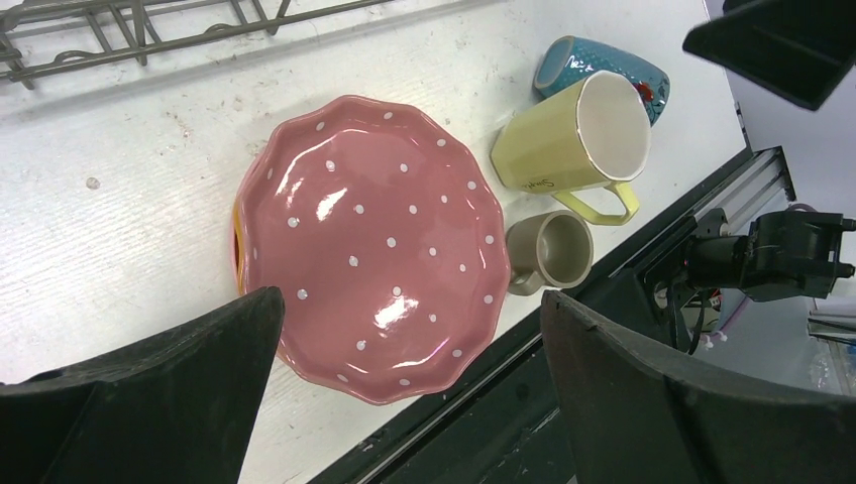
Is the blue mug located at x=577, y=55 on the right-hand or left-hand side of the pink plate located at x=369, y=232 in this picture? right
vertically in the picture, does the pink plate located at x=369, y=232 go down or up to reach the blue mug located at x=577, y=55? up
